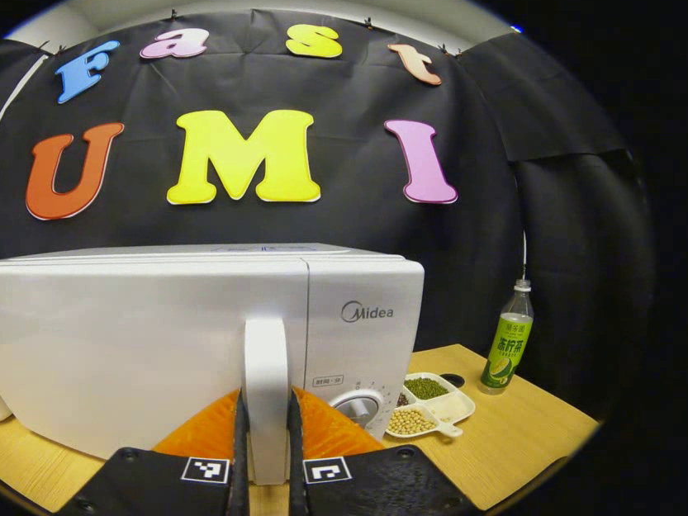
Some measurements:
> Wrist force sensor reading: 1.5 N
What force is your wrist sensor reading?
My wrist force sensor is reading 1.5 N.
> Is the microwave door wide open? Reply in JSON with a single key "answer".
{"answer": "no"}
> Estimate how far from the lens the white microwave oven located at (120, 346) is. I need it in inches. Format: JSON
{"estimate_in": 3.6}
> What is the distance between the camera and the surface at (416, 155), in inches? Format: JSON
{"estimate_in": 25.6}
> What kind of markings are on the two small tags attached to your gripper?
They have black-and-white square patterns, like fiducial markers.
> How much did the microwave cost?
I can't tell the microwave's price from this photo.
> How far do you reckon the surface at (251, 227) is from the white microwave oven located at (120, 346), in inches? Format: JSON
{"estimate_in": 17.8}
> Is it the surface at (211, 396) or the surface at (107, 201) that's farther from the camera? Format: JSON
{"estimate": "surface at (107, 201)"}
